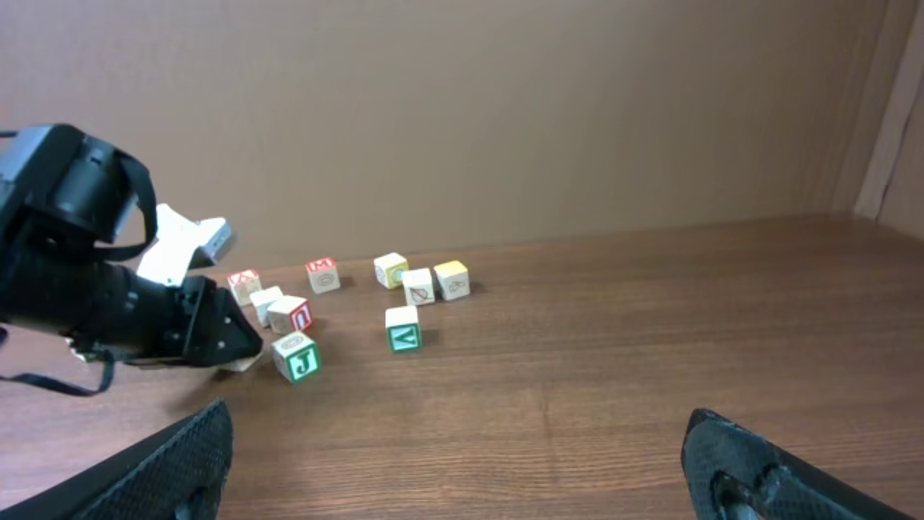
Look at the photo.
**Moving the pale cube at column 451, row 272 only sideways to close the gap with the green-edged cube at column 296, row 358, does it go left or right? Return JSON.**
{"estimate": "left"}

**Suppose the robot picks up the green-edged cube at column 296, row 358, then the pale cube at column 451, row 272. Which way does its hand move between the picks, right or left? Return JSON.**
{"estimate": "right"}

